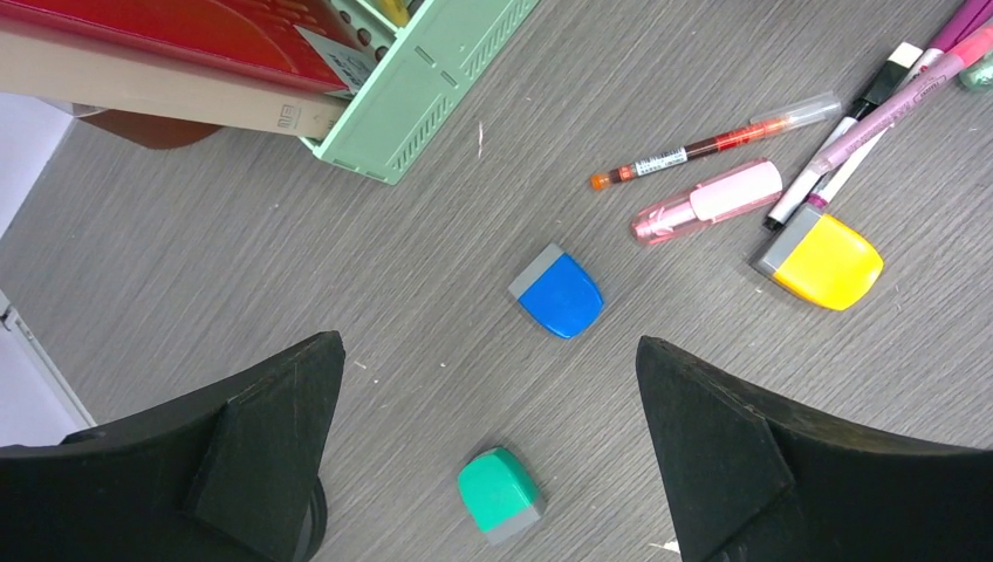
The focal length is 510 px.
Query: Suppose the pink pen seen at column 732, row 193 is slid to the right in the camera's view while the gripper stays still. Relative to the gripper, is the pink pen seen at column 732, row 193 moving away from it or toward it?
Result: Away from it.
Query: If someone meant to list the green eraser seen at column 498, row 488 and the pink pen seen at column 732, row 193 from right to left but mistakenly went left to right, which would they name first, the pink pen seen at column 732, row 193 or the green eraser seen at column 498, row 488?
Result: The green eraser.
